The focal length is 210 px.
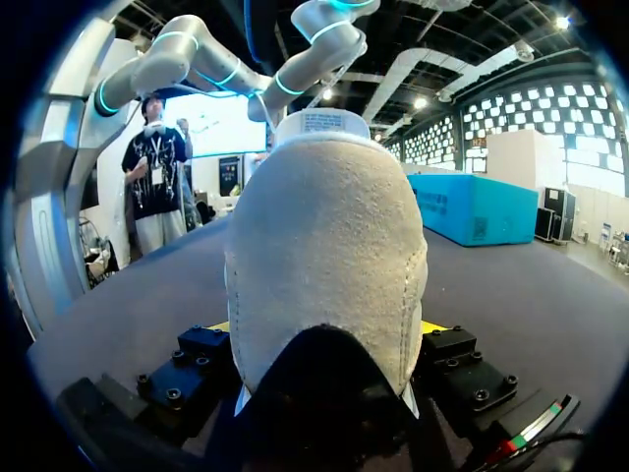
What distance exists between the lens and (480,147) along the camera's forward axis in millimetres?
4281

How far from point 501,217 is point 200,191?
393.2cm

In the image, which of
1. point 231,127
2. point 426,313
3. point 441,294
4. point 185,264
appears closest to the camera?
point 426,313

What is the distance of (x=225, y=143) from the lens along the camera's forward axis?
155.2 cm

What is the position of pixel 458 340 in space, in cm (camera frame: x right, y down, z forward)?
(5.4, 4.1, 6.6)

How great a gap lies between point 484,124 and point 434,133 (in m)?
2.05

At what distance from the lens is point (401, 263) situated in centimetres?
5.7

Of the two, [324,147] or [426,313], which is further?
[426,313]

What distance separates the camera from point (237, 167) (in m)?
3.99

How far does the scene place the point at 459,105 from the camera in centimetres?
453.5

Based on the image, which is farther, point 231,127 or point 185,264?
point 231,127

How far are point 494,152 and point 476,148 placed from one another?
71.8cm

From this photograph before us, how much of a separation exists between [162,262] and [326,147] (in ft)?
1.21

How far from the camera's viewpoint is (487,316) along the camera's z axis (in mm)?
146

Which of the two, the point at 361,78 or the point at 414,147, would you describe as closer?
the point at 361,78

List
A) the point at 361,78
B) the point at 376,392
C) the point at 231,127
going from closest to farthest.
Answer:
1. the point at 376,392
2. the point at 231,127
3. the point at 361,78

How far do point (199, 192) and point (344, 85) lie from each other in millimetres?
4711

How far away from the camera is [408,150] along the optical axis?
6.46m

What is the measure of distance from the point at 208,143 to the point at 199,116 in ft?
1.01

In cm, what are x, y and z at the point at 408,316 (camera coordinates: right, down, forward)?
(2.4, 2.2, 5.6)

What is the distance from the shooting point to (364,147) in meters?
0.06

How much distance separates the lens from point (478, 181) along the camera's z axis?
0.30 m

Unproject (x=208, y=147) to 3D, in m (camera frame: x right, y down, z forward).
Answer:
(-1.079, -0.857, 1.505)
